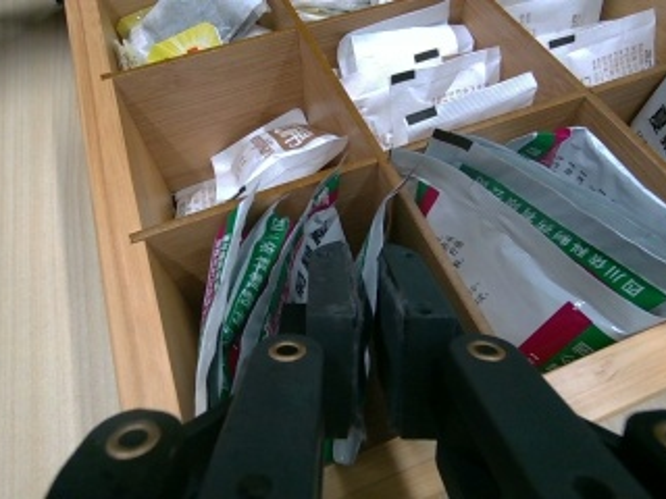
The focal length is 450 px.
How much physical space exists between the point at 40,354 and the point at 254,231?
0.407ft

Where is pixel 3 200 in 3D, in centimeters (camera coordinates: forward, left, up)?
(21.6, 16.2, 2.4)

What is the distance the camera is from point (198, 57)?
6.18 inches

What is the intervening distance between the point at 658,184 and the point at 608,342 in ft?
0.168

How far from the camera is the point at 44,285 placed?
192 millimetres

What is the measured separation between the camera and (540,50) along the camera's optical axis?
153 mm

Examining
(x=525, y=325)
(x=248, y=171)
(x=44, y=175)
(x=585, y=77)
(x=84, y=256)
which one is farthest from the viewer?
(x=44, y=175)

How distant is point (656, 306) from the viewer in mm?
110

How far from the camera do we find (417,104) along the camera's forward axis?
16.0 centimetres

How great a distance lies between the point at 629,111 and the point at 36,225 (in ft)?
0.815

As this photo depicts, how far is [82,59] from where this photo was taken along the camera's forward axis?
156 millimetres

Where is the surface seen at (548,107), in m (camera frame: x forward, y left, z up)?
(0.137, -0.065, 0.043)

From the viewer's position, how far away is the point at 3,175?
225mm

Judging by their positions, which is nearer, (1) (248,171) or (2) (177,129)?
(1) (248,171)

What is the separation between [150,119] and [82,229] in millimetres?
74

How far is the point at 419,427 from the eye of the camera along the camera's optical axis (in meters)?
0.076

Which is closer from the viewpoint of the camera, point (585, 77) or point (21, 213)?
point (585, 77)

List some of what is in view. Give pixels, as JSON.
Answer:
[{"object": "foil tea sachet", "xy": [361, 273]}]
